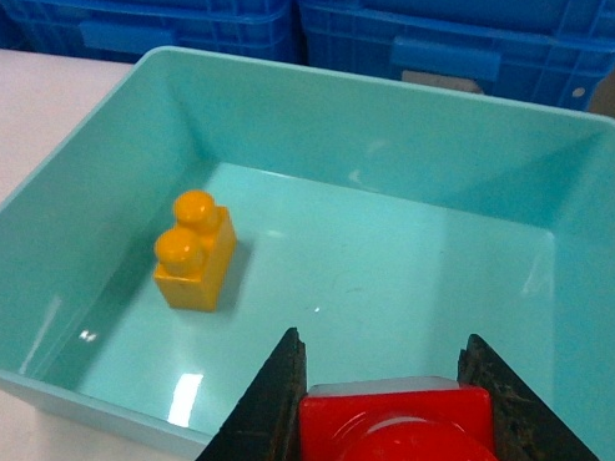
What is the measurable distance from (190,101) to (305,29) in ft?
0.62

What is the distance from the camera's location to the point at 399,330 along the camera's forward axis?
310mm

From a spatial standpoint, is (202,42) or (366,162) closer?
(366,162)

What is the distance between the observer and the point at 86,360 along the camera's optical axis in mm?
310

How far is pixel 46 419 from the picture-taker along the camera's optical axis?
0.959 ft

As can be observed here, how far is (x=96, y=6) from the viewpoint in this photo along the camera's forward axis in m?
0.50

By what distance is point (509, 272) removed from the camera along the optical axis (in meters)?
0.33

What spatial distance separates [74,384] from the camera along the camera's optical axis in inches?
11.88

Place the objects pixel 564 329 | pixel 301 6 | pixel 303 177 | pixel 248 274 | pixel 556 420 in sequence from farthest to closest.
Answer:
1. pixel 301 6
2. pixel 303 177
3. pixel 248 274
4. pixel 564 329
5. pixel 556 420

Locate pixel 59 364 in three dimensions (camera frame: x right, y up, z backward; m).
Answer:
(-0.148, -0.081, -0.309)

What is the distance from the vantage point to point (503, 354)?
0.969 feet

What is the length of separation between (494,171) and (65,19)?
1.510ft

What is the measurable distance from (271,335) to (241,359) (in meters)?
0.02

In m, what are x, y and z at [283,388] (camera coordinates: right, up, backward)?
(-0.004, -0.025, -0.081)

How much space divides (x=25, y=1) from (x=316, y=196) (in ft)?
1.27

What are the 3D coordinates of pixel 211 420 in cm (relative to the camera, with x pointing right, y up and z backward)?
(-5.3, -10.7, -28.4)

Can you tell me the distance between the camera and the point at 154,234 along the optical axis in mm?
368

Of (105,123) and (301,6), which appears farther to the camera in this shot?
(301,6)

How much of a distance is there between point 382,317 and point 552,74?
1.019 feet

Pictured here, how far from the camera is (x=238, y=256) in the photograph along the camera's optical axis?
0.35 m

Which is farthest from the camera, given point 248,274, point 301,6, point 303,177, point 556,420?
point 301,6

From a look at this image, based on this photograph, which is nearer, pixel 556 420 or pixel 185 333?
pixel 556 420

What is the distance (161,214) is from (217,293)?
0.09 meters
